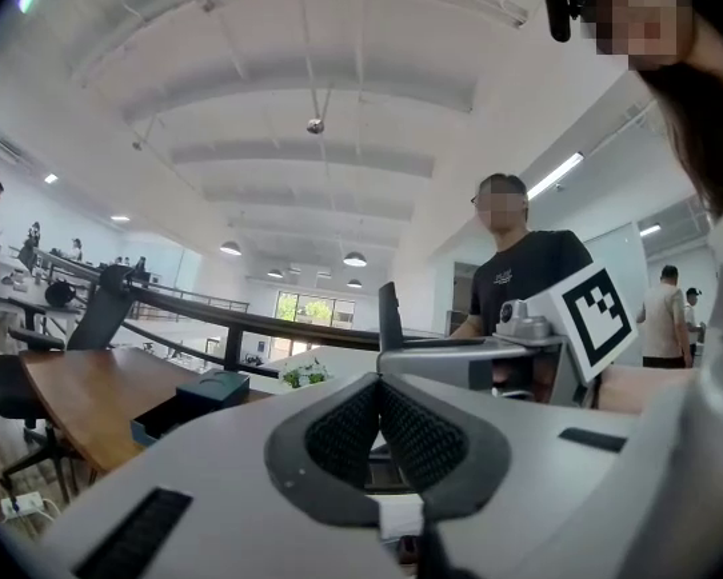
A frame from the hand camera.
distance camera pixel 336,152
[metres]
approximately 2.90 metres
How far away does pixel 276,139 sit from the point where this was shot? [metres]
approximately 2.74 metres
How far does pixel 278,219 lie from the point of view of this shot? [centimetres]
approximately 483 centimetres
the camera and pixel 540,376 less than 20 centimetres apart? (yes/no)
yes
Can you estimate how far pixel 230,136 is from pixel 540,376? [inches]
approximately 171 inches
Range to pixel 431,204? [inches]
approximately 120 inches
